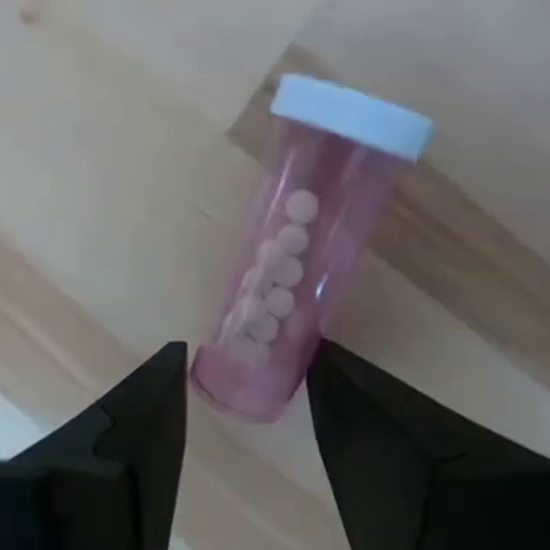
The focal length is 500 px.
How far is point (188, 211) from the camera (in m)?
0.109
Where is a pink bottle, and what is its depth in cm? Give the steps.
Pixel: (347, 138)
Edge pixels: (234, 411), (361, 93)
Span in the image = √((361 − 234)² + (411 − 93)²) = 342 px
True span ≈ 6.0 cm
Depth = focal length × true span / span in the image = 500 × 6.0 / 342 = 8.8 cm
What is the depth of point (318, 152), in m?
0.085
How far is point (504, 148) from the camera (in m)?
0.092
